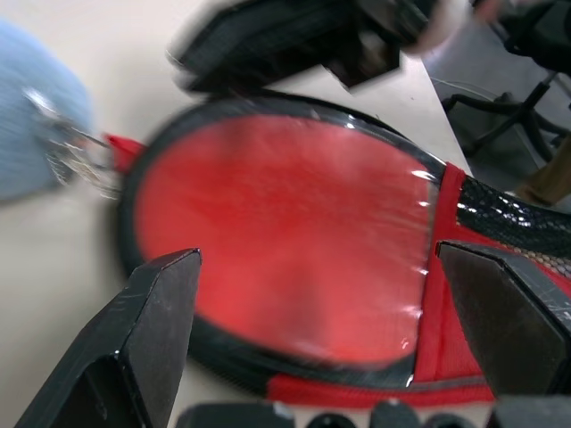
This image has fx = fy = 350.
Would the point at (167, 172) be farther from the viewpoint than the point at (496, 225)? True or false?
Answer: false
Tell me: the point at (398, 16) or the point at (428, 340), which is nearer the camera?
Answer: the point at (398, 16)
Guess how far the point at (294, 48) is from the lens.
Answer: about 14.5 centimeters
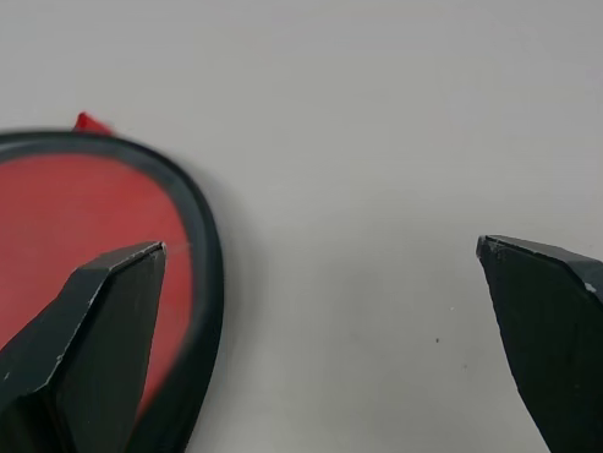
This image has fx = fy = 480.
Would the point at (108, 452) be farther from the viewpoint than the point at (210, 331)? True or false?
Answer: false
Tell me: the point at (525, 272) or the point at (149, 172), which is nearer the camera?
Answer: the point at (525, 272)
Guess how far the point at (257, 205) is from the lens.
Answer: about 19.7 centimeters
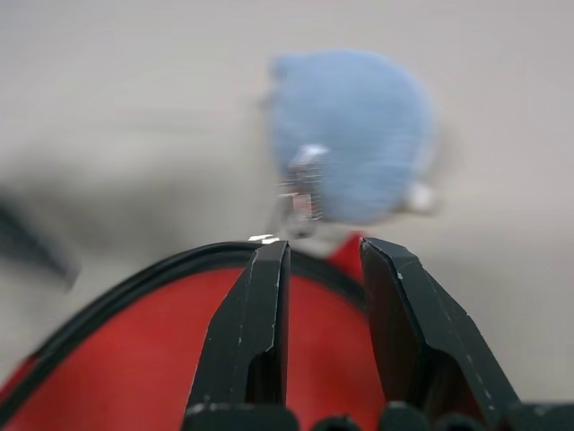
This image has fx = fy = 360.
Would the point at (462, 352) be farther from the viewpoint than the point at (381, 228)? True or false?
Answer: false
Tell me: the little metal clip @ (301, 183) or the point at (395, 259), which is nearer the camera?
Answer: the point at (395, 259)
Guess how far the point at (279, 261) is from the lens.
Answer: about 8.1 centimeters
